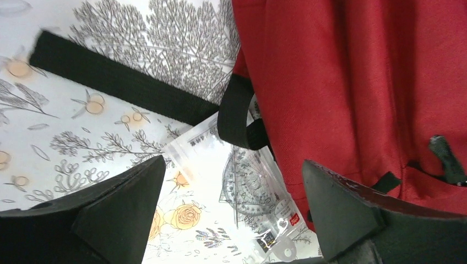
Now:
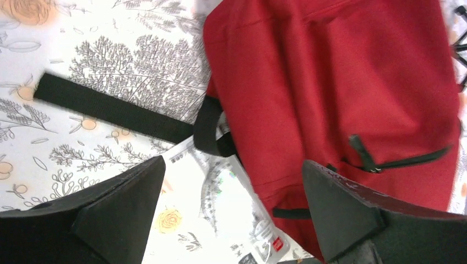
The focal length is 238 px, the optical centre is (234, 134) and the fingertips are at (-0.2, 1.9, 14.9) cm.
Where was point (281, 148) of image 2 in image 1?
[326, 144]
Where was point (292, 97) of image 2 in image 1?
[348, 80]
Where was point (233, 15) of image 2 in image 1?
out of view
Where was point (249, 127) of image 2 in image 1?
[286, 117]
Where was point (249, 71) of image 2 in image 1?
[290, 47]
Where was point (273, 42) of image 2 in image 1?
[330, 4]
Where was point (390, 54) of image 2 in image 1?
out of view
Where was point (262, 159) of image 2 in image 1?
[300, 155]
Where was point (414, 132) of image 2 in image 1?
out of view
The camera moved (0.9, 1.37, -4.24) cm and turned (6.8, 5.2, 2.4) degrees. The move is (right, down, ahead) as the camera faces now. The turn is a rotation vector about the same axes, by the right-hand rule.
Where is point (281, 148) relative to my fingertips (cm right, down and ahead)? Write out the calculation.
Same point in image 1: (326, 144)
Lens distortion: small
Corrected for the turn = (326, 144) rotated by (-6.8, -5.2, -2.4) degrees = (304, 168)
Disparity in x = 304 - 281 = 23 px
Pixels from centre = 304 - 234 = 70 px
Depth = (focal length * move right - pixels from centre * move ahead) / disparity = (238 * 0.9 - 70 * (-4.24)) / 23 = (214.2 - (-296.8)) / 23 = 511 / 23 = 22.2 cm
Right of the camera = (x - centre x) * depth / focal length = (281 - 234) * 22.2 / 238 = 4.4 cm
Down from the camera = (y - centre y) * depth / focal length = (148 - 134) * 22.2 / 238 = 1.3 cm
Offset = (right, down, depth) - fingertips = (4.4, 1.3, 22.2) - (-0.2, 1.9, 14.9) = (4.6, -0.6, 7.3) cm
Between the fingers? no
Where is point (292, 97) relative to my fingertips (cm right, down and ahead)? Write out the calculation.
Same point in image 1: (348, 80)
Lens distortion: small
Corrected for the turn = (348, 80) rotated by (-6.8, -5.2, -2.4) degrees = (319, 107)
Disparity in x = 319 - 292 = 27 px
Pixels from centre = 319 - 234 = 85 px
Depth = (focal length * move right - pixels from centre * move ahead) / disparity = (238 * 0.9 - 85 * (-4.24)) / 27 = (214.2 - (-360.4)) / 27 = 574.6 / 27 = 21.3 cm
Right of the camera = (x - centre x) * depth / focal length = (292 - 234) * 21.3 / 238 = 5.2 cm
Down from the camera = (y - centre y) * depth / focal length = (97 - 134) * 21.3 / 238 = -3.3 cm
Offset = (right, down, depth) - fingertips = (5.2, -3.3, 21.3) - (-0.2, 1.9, 14.9) = (5.4, -5.2, 6.4) cm
Between the fingers? no
